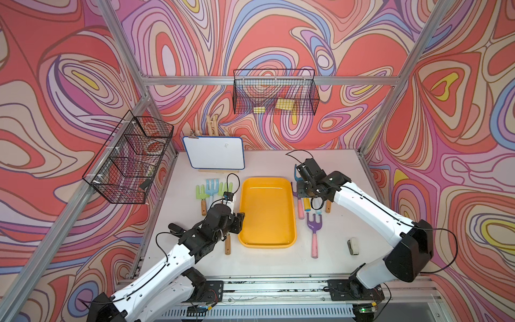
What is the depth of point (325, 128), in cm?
115.8
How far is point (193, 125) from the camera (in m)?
1.121
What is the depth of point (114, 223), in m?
0.772
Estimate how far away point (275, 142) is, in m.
1.222
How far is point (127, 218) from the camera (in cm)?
84.3
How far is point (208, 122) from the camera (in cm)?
92.0
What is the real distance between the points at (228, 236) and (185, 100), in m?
0.707
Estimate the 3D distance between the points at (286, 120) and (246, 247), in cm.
70.2
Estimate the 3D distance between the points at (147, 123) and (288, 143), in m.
0.782
